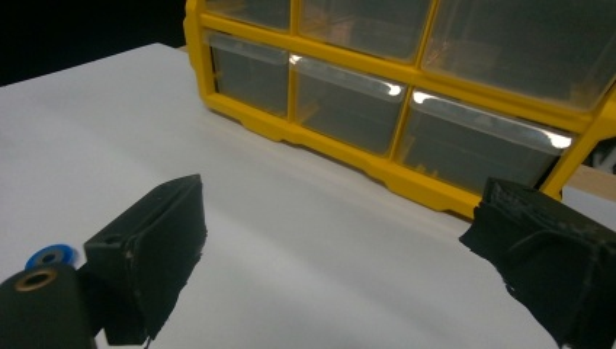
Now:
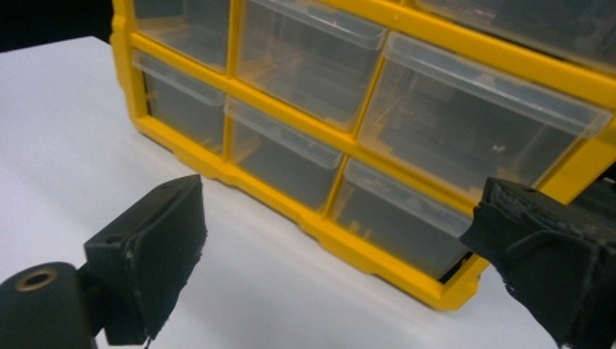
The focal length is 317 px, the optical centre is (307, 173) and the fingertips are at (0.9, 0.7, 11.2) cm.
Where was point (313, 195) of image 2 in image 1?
[377, 140]
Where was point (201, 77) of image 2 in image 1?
[265, 41]
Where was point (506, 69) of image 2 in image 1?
out of view
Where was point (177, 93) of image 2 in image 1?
[243, 66]
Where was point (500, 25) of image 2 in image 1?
out of view
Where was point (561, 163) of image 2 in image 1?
out of view
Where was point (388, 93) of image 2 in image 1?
[447, 21]
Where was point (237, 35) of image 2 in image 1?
out of view
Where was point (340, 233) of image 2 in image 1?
[408, 173]
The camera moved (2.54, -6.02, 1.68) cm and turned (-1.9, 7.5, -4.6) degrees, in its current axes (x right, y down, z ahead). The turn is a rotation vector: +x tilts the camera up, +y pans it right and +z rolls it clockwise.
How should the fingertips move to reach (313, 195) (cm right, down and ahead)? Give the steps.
In image 1: (377, 140)
Lens distortion: small
Without the rotation = (377, 140) rotated by (1.9, -7.5, 4.6) degrees = (337, 134)
Shift in y = 134 - 195 = -61 px
Pixels from centre = 134 - 173 = -39 px
Depth = (focal length * move down - pixels from centre * move ahead) / shift = (317 * (-6.02) - (-39) * 1.68) / (-61) = (-1908.34 - (-65.52)) / (-61) = -1842.82 / (-61) = 30.2 cm
Right of the camera = (x - centre x) * depth / focal length = (313 - 307) * 30.2 / 317 = 0.6 cm
Down from the camera = (y - centre y) * depth / focal length = (195 - 173) * 30.2 / 317 = 2.1 cm
Offset = (right, down, depth) - fingertips = (0.6, 2.1, 30.2) - (0.9, 0.7, 11.2) = (-0.3, 1.4, 19.0) cm
If I closed now, would that point be between the fingertips? no
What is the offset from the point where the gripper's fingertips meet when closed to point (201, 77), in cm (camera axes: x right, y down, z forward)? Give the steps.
In image 1: (265, 41)
Lens distortion: small
Without the rotation = (265, 41) rotated by (1.9, -7.5, 4.6) degrees = (233, 20)
Shift in y = 20 - 77 = -57 px
Pixels from centre = 20 - 173 = -153 px
Depth = (focal length * move down - pixels from centre * move ahead) / shift = (317 * (-6.02) - (-153) * 1.68) / (-57) = (-1908.34 - (-257.04)) / (-57) = -1651.3 / (-57) = 29.0 cm
Right of the camera = (x - centre x) * depth / focal length = (201 - 307) * 29.0 / 317 = -9.7 cm
Down from the camera = (y - centre y) * depth / focal length = (77 - 173) * 29.0 / 317 = -8.8 cm
Offset = (right, down, depth) - fingertips = (-9.7, -8.8, 29.0) - (0.9, 0.7, 11.2) = (-10.6, -9.5, 17.8) cm
If I closed now, would that point be between the fingertips? no
